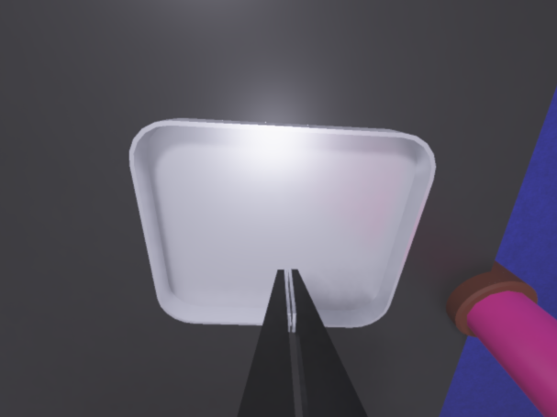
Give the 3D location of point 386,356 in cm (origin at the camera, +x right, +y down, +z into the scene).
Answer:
(15.2, 20.7, 33.9)

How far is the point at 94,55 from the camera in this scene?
0.18 metres

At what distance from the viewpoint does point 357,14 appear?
0.17 meters

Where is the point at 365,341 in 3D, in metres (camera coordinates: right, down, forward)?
(0.117, 0.179, 0.325)

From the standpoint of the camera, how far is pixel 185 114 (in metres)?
0.20

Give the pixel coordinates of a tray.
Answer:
[277, 214]

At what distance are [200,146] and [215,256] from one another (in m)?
0.12

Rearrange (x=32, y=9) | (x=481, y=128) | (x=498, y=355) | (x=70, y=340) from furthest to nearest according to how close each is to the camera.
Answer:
(x=70, y=340) > (x=498, y=355) > (x=481, y=128) > (x=32, y=9)

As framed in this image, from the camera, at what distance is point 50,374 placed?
1.117 ft

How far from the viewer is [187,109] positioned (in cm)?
19.6

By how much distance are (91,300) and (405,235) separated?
1.182 feet

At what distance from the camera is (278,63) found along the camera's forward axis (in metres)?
0.18

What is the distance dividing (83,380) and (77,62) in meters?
0.42

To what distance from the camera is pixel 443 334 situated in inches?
12.71

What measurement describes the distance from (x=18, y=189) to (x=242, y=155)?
216mm

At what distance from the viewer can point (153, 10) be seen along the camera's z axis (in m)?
0.17

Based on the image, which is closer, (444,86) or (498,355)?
(444,86)

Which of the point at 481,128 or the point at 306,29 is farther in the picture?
the point at 481,128
